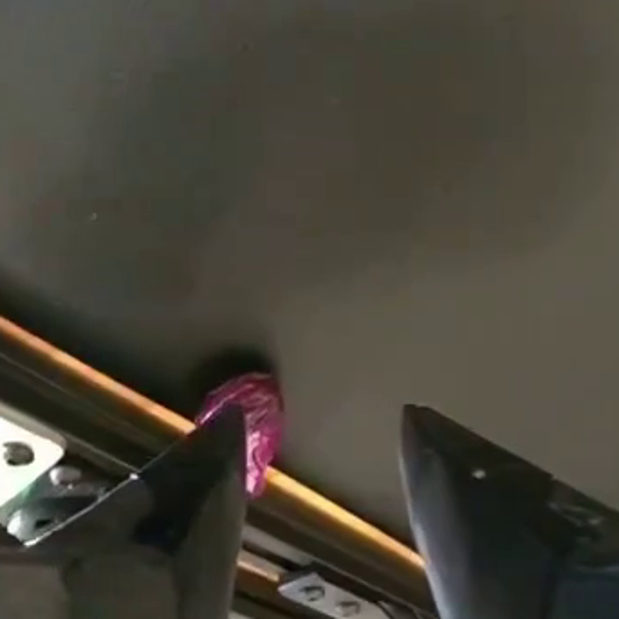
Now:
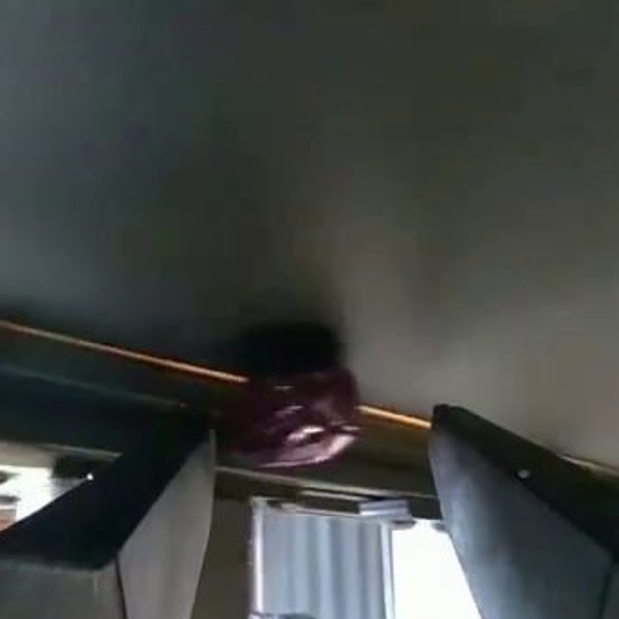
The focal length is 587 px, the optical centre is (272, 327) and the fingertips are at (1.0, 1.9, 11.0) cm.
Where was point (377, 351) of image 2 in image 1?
[295, 388]
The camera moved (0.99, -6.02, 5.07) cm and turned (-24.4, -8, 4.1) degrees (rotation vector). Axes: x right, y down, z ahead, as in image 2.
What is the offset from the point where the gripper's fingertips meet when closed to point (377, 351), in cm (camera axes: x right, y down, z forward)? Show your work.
Same point in image 1: (295, 388)
Lens distortion: small
With the camera's turn undone = (295, 388) rotated by (24.4, 8, -4.1) degrees = (378, 124)
Shift in y = 124 − 351 = -227 px
Pixels from centre = 124 − 327 = -203 px
Depth = (focal length × move down − pixels from centre × move ahead) / shift = (587 × (-6.02) − (-203) × 5.07) / (-227) = (-3533.74 − (-1029.21)) / (-227) = -2504.53 / (-227) = 11.0 cm
Right of the camera = (x − centre x) × depth / focal length = (377 − 272) × 11.0 / 587 = 2.0 cm
Down from the camera = (y − centre y) × depth / focal length = (351 − 327) × 11.0 / 587 = 0.4 cm
Offset = (right, down, depth) − fingertips = (2.0, 0.4, 11.0) − (1.0, 1.9, 11.0) = (1.0, -1.5, 0.0) cm
Between the fingers? maybe
